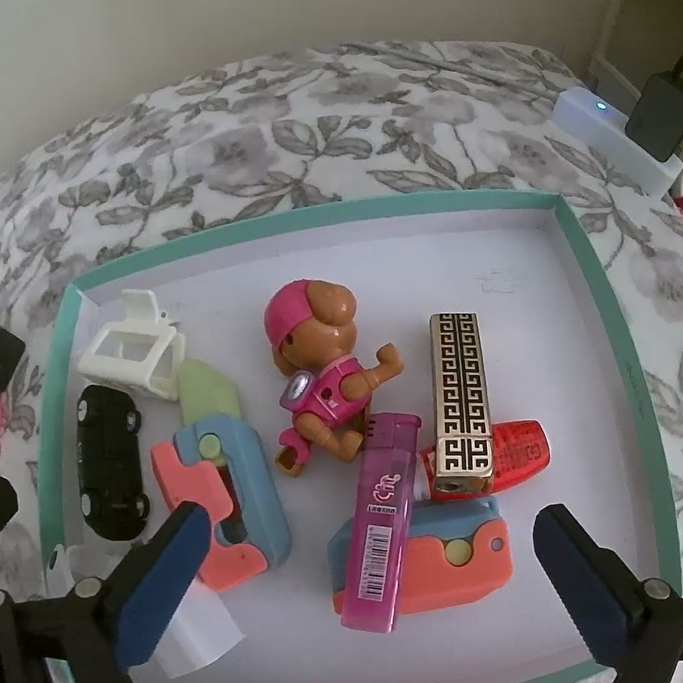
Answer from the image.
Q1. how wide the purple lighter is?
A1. It measures about 1.9 centimeters.

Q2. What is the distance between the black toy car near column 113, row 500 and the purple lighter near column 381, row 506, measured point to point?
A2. Best guess: 11.9 centimeters.

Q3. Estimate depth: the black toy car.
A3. It's roughly 14.2 centimeters from the lens.

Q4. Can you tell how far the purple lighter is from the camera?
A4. Approximately 13.3 centimeters.

